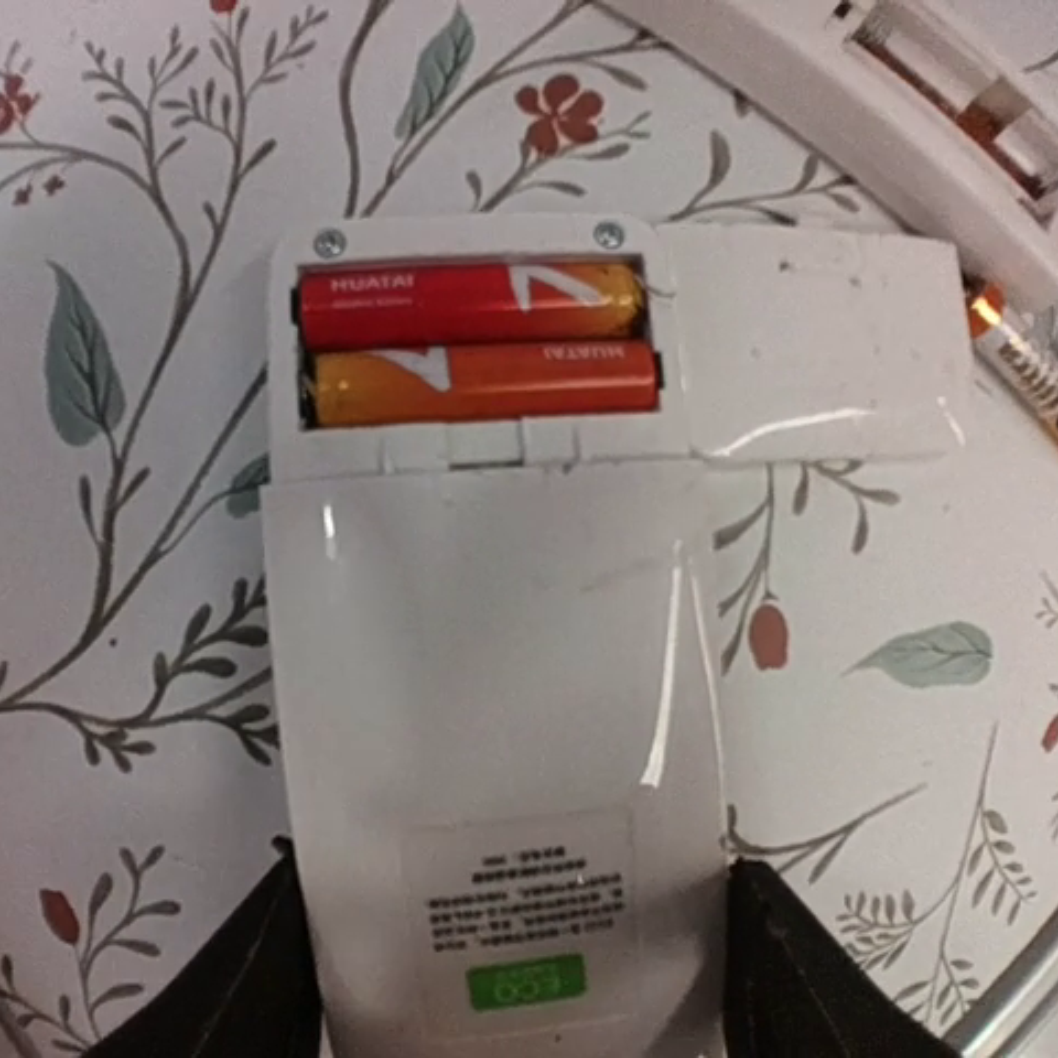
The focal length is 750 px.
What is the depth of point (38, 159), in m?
0.104
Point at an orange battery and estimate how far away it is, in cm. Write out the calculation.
Location: (446, 384)
Edge pixels: (306, 390), (658, 375)
Apparent size = √((658 - 306)² + (390 - 375)²) = 352 px
Physical size ≈ 4.4 cm
Distance from the camera = focal length × physical size / apparent size = 750 × 4.4 / 352 = 9.4 cm
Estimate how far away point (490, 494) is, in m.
0.088
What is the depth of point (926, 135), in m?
0.096
